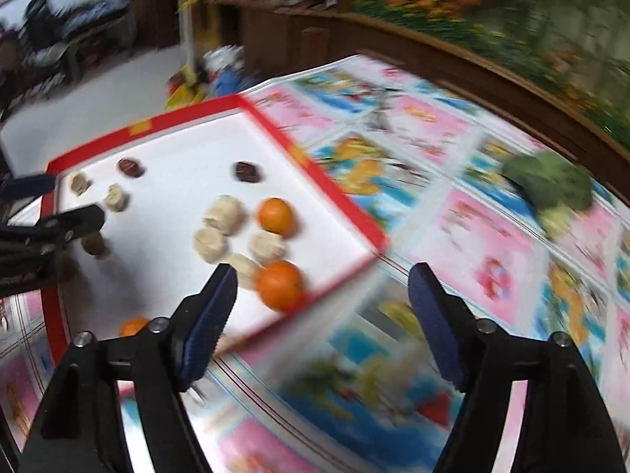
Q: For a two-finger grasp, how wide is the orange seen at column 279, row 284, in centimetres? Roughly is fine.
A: Approximately 3 centimetres.
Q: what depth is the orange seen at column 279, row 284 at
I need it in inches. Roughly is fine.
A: Maybe 7 inches.
